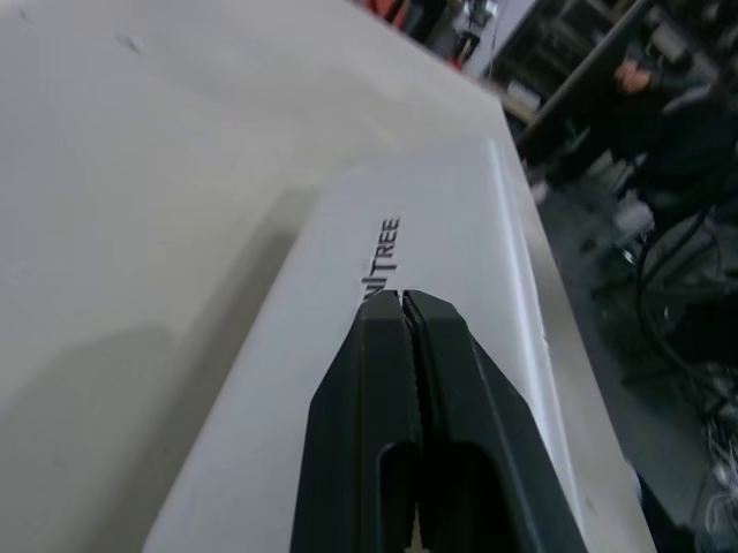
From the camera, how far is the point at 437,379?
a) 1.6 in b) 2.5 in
b
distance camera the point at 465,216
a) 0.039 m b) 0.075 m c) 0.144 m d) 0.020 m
c
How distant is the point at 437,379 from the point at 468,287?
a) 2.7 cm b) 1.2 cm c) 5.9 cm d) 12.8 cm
c
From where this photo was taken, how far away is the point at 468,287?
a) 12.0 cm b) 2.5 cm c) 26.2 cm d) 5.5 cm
a
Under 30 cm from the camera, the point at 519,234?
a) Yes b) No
a
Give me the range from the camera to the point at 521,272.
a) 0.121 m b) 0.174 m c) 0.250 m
a
